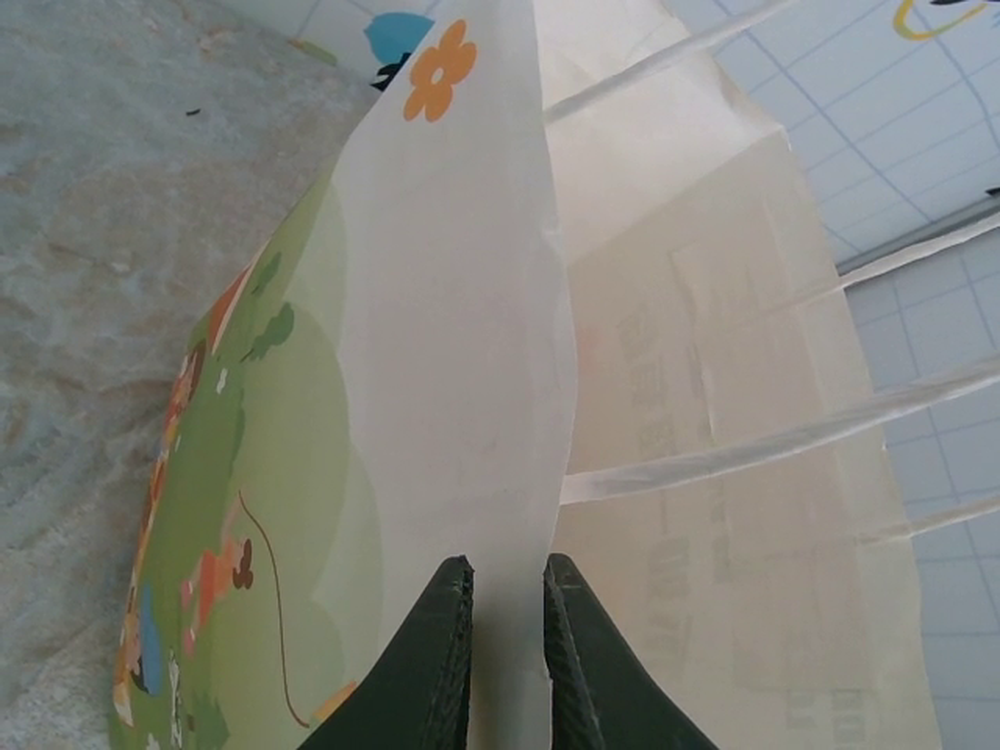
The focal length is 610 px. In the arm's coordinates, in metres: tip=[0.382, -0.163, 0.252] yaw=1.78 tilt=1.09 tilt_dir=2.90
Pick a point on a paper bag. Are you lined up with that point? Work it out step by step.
Paper bag: pixel (469, 313)
Spot straight below the gripper: (506, 588)
Gap right in the image ≈ -0.004 m
Gap up in the image ≈ 0.051 m
Image right, in the arm's axes = (cos(yaw), sin(yaw)) = (cos(1.78), sin(1.78)) = (-0.208, 0.978)
Image up, in the arm's axes = (-sin(yaw), cos(yaw)) = (-0.978, -0.208)
Move = gap right × image right + gap up × image up = -0.004 × (-0.208, 0.978) + 0.051 × (-0.978, -0.208) = (-0.049, -0.015) m
Goal = tip + move = (0.382, -0.163) + (-0.049, -0.015) = (0.333, -0.178) m
Distance to move = √((-0.049)² + (-0.015)²) = 0.051 m
Lined up (within 0.02 m)? 0.051 ≥ 0.02, so no
